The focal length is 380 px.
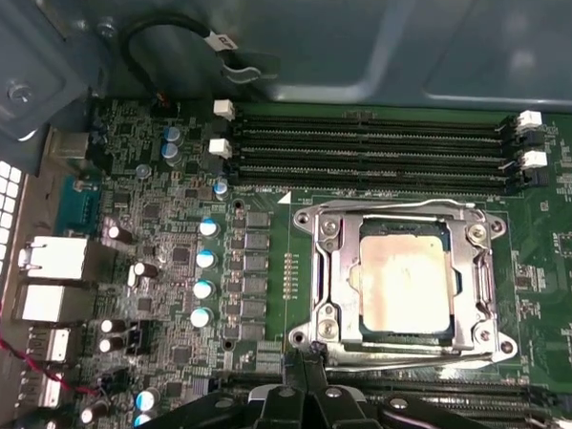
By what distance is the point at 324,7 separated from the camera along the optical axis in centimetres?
14.5

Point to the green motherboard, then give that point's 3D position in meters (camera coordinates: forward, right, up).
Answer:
(167,273), at (0.181, -0.057, -0.029)

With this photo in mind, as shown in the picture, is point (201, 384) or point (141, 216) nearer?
point (201, 384)

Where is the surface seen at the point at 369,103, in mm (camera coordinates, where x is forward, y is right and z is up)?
(203, 44, 59)

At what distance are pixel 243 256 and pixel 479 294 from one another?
4.35 inches

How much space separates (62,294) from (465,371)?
0.580 feet

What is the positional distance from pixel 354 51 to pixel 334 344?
0.131 metres

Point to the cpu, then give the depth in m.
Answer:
(404, 283), 0.171 m

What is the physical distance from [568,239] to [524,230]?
0.021 meters

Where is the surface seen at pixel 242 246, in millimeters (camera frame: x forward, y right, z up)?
(182, -21, -15)

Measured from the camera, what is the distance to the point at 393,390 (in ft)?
0.542

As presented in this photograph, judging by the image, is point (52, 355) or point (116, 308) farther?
point (116, 308)

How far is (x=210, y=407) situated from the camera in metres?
0.102

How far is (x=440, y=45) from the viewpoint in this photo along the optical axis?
158 mm

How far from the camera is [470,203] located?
184 millimetres

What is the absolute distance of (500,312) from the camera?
176 mm

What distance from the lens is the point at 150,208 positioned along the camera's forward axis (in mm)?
188

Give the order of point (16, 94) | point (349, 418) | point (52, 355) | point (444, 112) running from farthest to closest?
point (444, 112) → point (52, 355) → point (16, 94) → point (349, 418)

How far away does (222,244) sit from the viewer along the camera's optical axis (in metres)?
0.184
